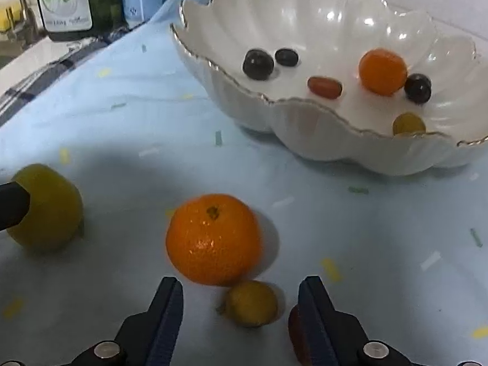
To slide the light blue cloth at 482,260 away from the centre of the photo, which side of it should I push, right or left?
left

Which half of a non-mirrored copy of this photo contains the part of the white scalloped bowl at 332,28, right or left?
right

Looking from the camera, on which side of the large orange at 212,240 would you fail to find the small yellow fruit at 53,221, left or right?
right

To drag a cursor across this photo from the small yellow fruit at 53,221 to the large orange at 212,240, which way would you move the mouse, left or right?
right

